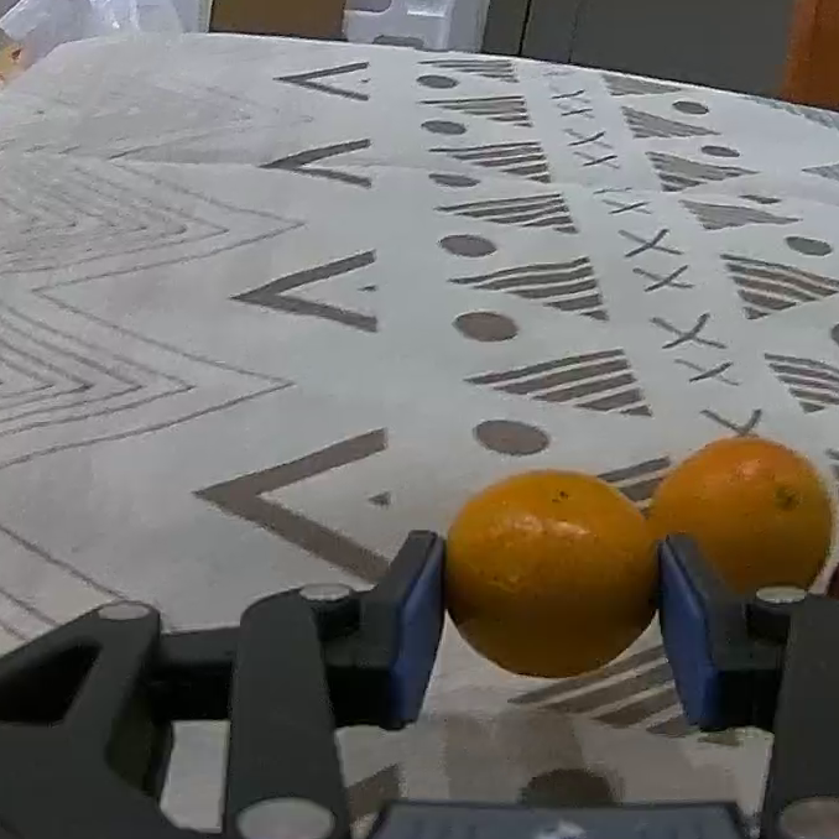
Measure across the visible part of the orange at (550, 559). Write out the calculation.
Physical span ≈ 3.3 cm
Endpoints: (550, 472), (550, 677)
Span in the image = 677 - 472 = 205 px
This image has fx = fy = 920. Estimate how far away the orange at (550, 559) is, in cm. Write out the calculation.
Depth = focal length × physical span / span in the image = 920 × 3.3 / 205 = 14.8 cm
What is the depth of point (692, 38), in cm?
164.9
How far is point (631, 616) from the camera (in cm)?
13.9
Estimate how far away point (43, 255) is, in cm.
25.4
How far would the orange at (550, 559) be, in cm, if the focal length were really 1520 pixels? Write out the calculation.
Depth = focal length × physical span / span in the image = 1520 × 3.3 / 205 = 24.5 cm
